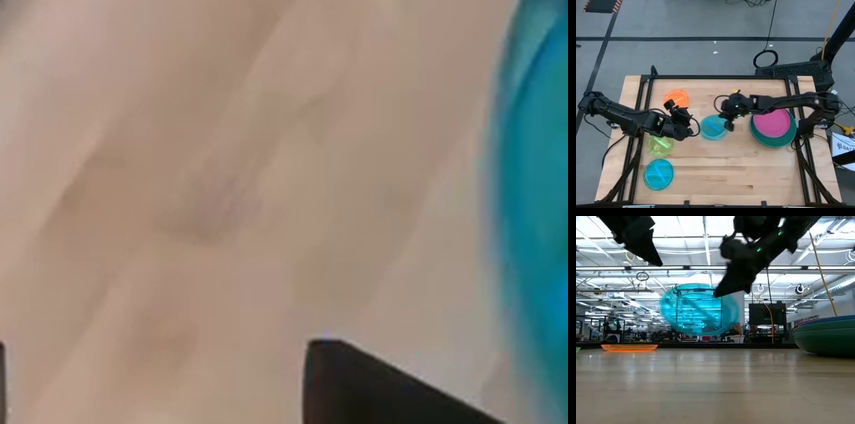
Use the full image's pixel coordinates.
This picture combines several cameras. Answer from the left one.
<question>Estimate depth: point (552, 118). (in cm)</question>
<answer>Approximately 20.6 cm</answer>
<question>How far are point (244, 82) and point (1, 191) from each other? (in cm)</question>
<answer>Approximately 11.6 cm</answer>
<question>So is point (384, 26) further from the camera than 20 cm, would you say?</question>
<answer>Yes</answer>
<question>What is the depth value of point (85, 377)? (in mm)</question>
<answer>Approximately 333 mm</answer>
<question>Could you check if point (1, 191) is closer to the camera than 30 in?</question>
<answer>Yes</answer>
